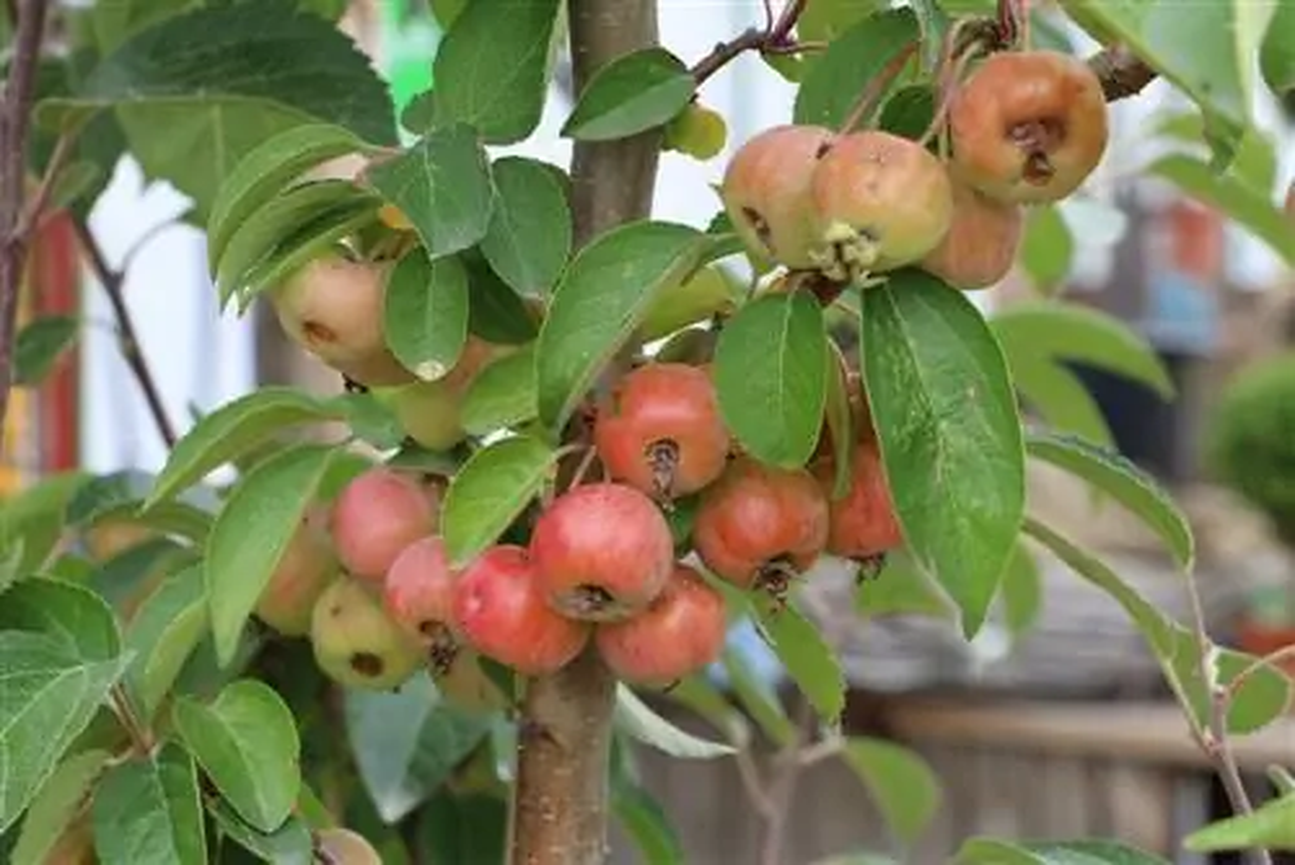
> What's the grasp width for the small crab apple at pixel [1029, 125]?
Approx. 3.0 centimetres.
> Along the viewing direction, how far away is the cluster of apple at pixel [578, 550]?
Approx. 58.6 centimetres.
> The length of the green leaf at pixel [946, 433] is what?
Approx. 6.6 centimetres.
